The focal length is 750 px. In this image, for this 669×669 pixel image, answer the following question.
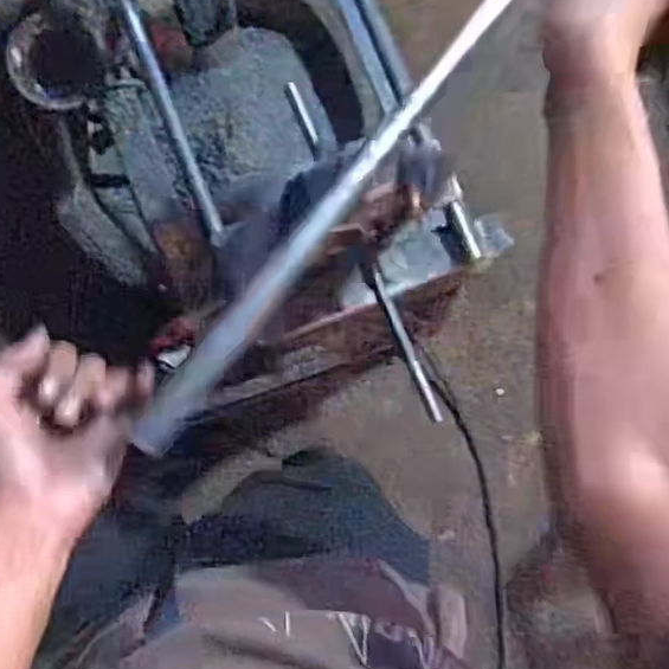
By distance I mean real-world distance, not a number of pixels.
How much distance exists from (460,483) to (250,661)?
915 millimetres

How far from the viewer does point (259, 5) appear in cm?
123.6

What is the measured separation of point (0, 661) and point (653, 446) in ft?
1.103

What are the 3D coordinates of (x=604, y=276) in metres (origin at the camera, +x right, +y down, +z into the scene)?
(0.135, -0.029, 0.404)

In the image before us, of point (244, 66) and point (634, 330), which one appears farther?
point (244, 66)

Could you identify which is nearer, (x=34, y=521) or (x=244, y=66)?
(x=34, y=521)

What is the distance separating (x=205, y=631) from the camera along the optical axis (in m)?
0.395

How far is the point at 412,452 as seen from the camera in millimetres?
1296

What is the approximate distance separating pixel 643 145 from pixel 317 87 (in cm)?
92.8

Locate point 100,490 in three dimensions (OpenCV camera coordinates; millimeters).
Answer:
(-143, 96, 442)

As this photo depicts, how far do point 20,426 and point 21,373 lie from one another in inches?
1.35

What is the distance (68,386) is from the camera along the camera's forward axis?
439 millimetres

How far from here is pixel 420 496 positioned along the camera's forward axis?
1.291 metres

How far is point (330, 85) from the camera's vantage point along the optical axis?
128.4 centimetres

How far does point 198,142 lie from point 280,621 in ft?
2.863

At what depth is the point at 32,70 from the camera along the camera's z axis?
2.331 ft

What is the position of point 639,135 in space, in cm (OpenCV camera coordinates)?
(16.4, -10.8, 43.8)

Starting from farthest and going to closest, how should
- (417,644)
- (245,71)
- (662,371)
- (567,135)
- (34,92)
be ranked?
(245,71), (34,92), (567,135), (417,644), (662,371)

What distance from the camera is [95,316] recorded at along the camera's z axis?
125.7 centimetres

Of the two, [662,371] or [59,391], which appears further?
[59,391]

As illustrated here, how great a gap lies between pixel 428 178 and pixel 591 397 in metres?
0.335

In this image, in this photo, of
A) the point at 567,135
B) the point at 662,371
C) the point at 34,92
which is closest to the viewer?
the point at 662,371

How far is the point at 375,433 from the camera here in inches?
51.59
